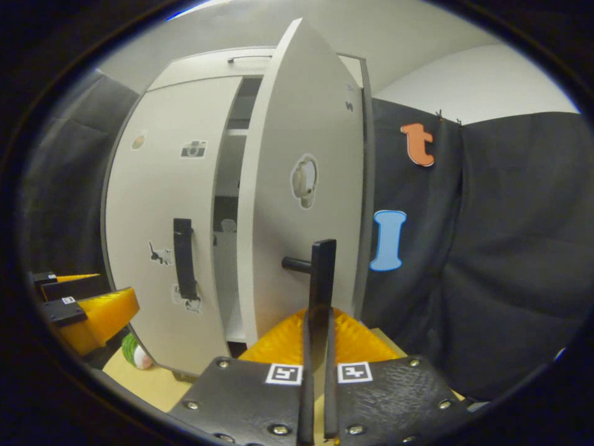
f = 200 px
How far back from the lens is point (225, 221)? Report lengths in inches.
21.8 in, roughly.
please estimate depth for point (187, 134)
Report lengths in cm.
Close to 29.4 cm.
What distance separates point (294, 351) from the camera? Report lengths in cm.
Approximately 8.2 cm.
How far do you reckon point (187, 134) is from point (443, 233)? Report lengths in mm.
Approximately 1183 mm.
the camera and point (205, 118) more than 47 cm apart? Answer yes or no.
no
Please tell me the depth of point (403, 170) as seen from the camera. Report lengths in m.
Its depth is about 0.871 m.
